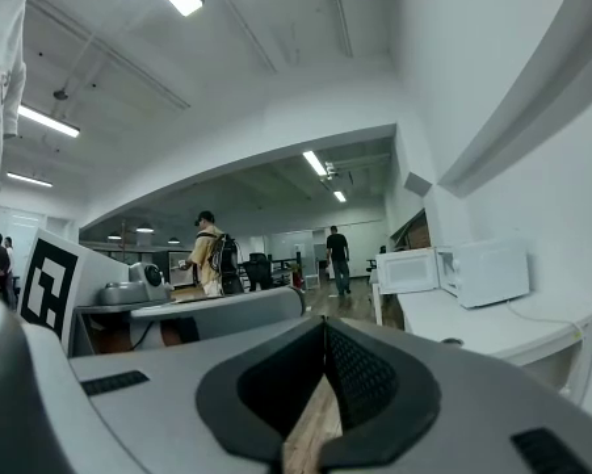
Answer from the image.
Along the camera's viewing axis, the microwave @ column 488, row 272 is 532 millimeters out.
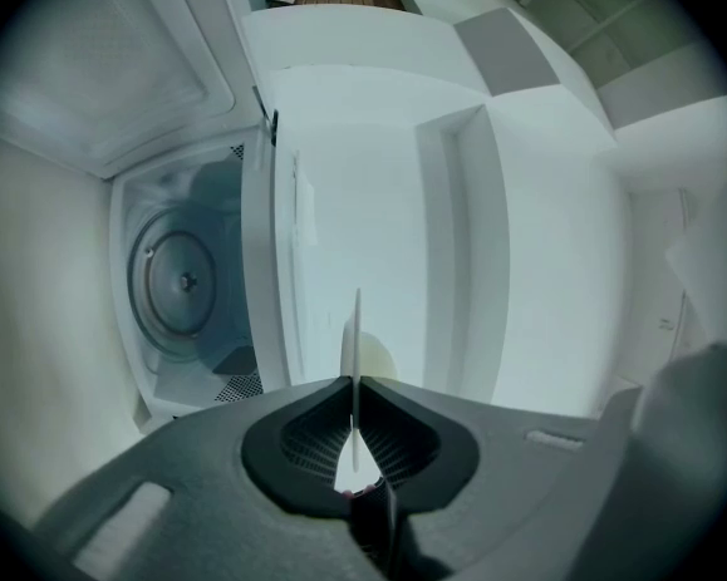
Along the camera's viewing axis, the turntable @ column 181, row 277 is 233 millimeters out.
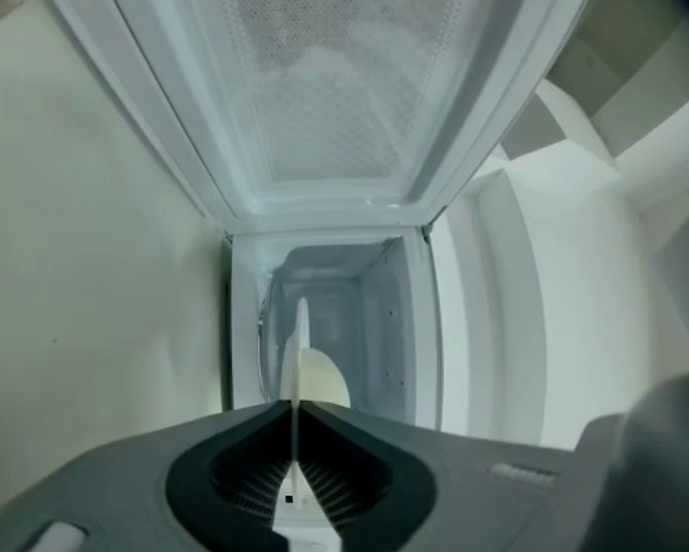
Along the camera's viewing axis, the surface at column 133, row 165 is 91 millimeters out.
